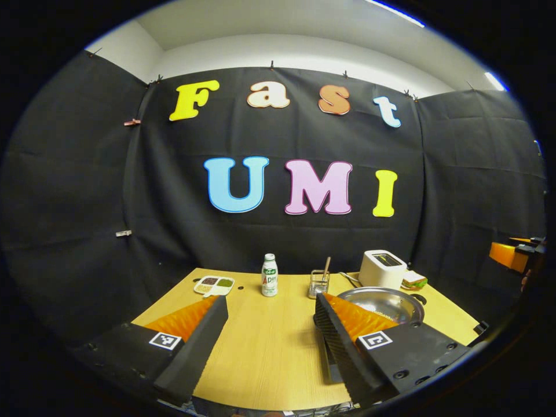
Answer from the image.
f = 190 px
For this image, determine the depth of the pot at 386,303.

46.2 cm

Does the camera see the spot at pixel 194,320 at a greater distance than the spot at pixel 384,217?

no

Give the depth of the spot at pixel 157,243 relative to the camera.

86.7 cm

camera to the spot at pixel 375,218 distance pls

95.8 cm

Along the viewing direction, how far away is the spot at pixel 254,268?

94.8 cm

For this image, determine the depth of the spot at pixel 210,276.

77.9 cm

